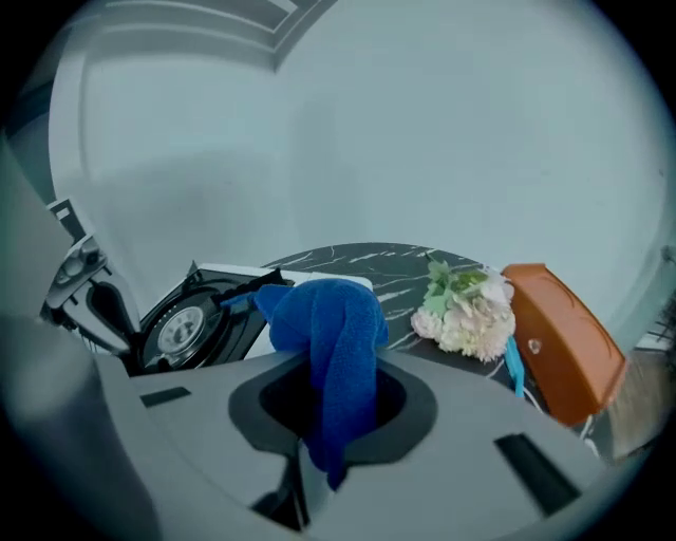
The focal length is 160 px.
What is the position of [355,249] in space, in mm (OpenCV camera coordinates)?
(47, -47, 439)

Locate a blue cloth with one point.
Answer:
(330,317)

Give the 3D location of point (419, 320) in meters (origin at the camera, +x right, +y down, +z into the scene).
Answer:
(0.109, 0.072, 0.194)

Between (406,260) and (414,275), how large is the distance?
0.061m

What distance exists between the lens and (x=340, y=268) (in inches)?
14.33

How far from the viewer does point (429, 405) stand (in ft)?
0.132

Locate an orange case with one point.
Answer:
[559,338]

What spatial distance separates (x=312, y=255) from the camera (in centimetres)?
43.4

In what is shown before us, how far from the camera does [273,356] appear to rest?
7.8cm

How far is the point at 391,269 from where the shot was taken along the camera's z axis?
1.135 ft

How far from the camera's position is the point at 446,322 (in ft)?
0.566

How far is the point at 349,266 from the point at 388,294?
12.1 centimetres

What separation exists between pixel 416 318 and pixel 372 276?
0.474 feet

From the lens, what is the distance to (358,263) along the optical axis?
0.377 meters

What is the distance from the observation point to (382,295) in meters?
0.281

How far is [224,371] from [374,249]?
0.415m
